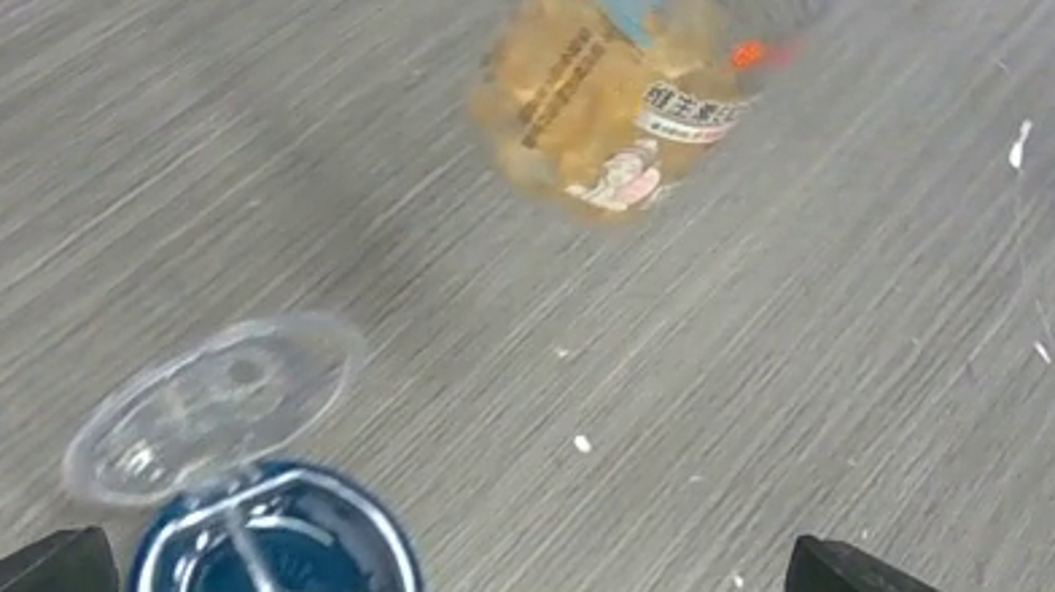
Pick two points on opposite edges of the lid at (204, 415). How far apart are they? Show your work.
Actual size ≈ 9.1 cm
Endpoints: (66, 489), (358, 334)
Apparent size = √((358 - 66)² + (489 - 334)²) = 331 px
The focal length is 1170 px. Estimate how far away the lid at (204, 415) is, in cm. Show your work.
Distance from the camera = focal length · actual size / apparent size = 1170 · 9.1 / 331 = 32.2 cm
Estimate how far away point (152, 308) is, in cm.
32.3
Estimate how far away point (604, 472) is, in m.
0.348
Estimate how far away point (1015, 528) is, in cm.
38.5
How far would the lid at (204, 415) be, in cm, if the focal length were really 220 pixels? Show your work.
Distance from the camera = focal length · actual size / apparent size = 220 · 9.1 / 331 = 6.0 cm
